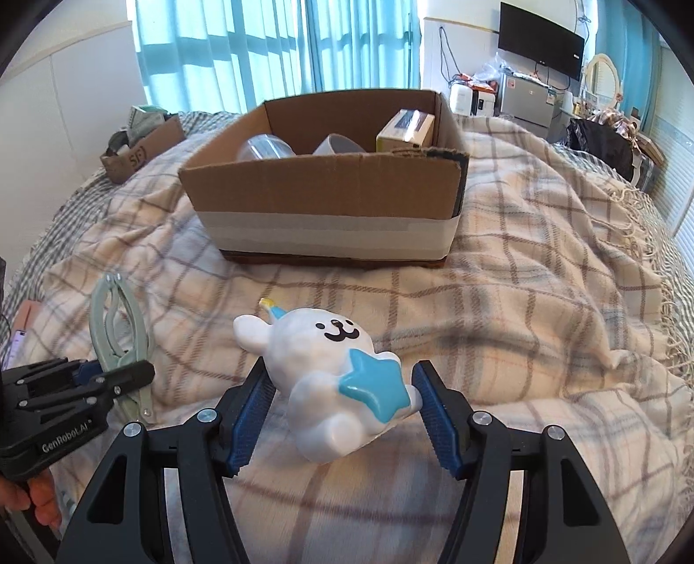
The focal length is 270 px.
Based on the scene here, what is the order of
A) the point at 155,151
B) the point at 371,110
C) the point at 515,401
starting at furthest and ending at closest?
the point at 155,151 → the point at 371,110 → the point at 515,401

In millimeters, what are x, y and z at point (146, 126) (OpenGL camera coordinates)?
(-485, 386, -445)

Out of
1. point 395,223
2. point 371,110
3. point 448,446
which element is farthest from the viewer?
point 371,110

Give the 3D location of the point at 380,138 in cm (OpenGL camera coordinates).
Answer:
(2.2, 9.5, -16.1)

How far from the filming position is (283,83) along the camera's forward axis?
1.49m

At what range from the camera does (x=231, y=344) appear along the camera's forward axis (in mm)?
189

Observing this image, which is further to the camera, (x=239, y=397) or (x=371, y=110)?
(x=371, y=110)

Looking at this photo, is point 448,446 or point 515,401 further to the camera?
point 515,401

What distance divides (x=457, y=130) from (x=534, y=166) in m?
0.21

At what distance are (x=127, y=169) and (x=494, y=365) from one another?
75.3 centimetres

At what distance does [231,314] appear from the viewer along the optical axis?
0.21 m

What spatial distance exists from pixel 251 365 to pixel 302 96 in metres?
0.30

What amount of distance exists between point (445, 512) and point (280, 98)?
395 mm

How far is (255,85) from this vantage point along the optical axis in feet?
4.07

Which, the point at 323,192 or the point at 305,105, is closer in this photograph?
the point at 323,192

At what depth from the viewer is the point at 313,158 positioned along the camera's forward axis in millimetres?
152

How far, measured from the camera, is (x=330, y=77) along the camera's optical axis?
5.910ft

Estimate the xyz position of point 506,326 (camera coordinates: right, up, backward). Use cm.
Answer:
(10.2, -2.8, -15.0)

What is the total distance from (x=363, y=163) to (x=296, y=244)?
0.292 feet

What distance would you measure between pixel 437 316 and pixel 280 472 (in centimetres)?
13.1

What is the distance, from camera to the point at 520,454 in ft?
0.18

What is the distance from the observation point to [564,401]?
13.2 cm

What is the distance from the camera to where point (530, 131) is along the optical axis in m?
1.33
